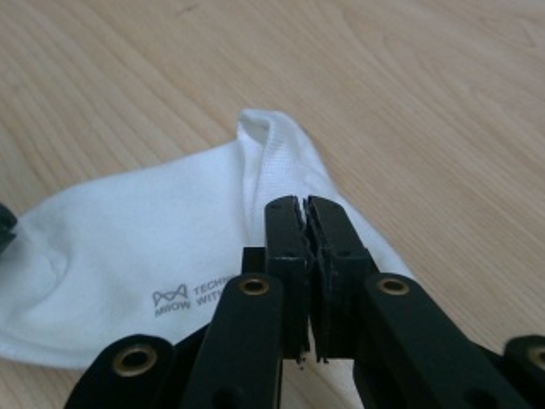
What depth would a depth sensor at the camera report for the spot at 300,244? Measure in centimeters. 8.1
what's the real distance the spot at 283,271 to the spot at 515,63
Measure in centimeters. 17.7
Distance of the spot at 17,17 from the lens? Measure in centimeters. 21.3
